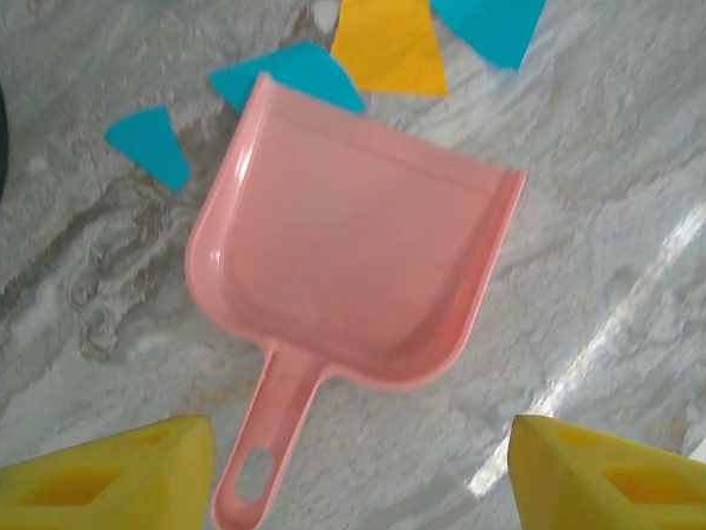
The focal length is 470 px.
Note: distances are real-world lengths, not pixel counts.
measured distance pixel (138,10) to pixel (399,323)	8.8 inches
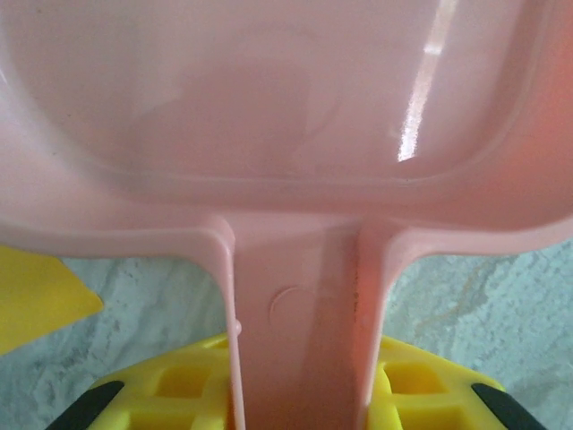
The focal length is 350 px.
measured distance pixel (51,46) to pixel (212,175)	1.7 inches
